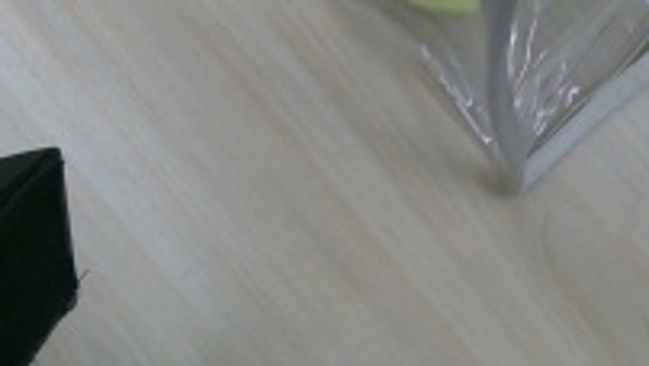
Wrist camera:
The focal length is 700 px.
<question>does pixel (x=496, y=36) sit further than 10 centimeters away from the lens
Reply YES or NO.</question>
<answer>YES</answer>
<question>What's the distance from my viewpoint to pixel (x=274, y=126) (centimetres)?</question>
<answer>30.2</answer>
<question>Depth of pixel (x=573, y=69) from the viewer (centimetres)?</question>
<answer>29.7</answer>
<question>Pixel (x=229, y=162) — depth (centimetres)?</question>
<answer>30.4</answer>
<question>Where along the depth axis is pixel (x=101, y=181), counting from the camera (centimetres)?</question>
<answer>30.4</answer>
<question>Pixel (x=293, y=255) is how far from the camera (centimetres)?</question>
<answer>30.8</answer>
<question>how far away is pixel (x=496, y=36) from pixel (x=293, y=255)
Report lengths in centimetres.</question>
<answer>12.9</answer>
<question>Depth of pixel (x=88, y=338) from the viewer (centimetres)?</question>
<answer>31.1</answer>
